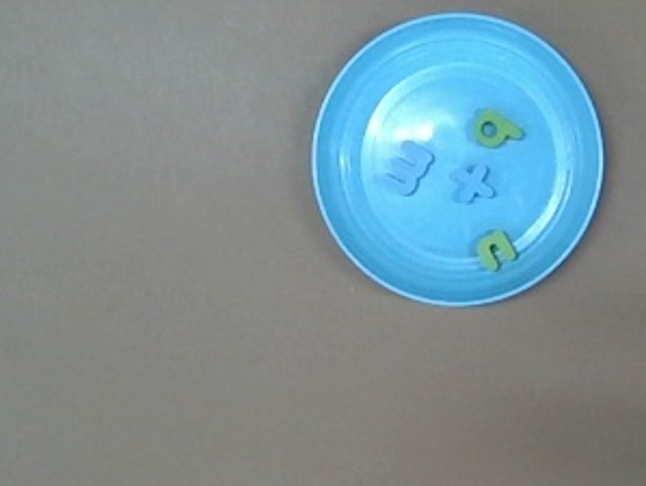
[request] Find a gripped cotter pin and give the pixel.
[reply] Not in this picture.
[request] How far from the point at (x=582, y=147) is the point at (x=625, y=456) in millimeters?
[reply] About 230 mm.
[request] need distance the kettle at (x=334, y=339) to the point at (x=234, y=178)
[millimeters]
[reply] Can't see any kettle.
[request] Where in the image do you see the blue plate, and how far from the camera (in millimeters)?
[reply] (x=389, y=96), 588 mm
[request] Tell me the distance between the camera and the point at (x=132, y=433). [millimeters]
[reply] About 650 mm.
